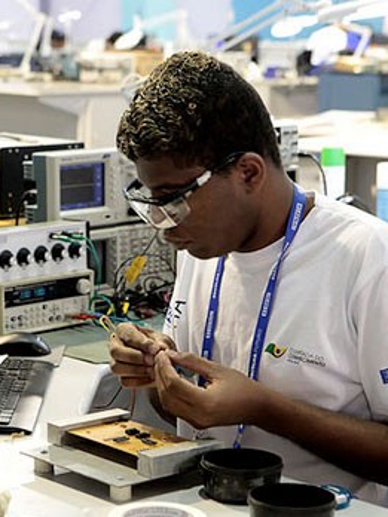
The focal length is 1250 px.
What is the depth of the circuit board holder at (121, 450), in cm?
177.7
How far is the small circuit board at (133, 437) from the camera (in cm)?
180.9
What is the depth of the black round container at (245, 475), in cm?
165.4
